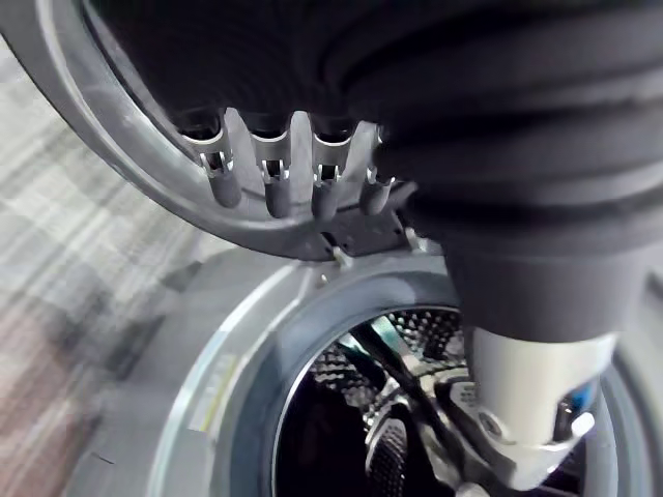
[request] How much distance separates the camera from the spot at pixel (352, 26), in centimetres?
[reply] Depth: 5.2 centimetres.
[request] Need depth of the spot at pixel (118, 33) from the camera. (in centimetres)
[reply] Roughly 6.8 centimetres.
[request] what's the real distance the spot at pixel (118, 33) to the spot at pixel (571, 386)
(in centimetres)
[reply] Looks like 15.6 centimetres.
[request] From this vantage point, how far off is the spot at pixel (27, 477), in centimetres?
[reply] 37.6 centimetres or so.
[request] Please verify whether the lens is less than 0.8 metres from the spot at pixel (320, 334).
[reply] Yes.
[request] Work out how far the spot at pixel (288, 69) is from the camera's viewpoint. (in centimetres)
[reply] I'd estimate 6.9 centimetres.
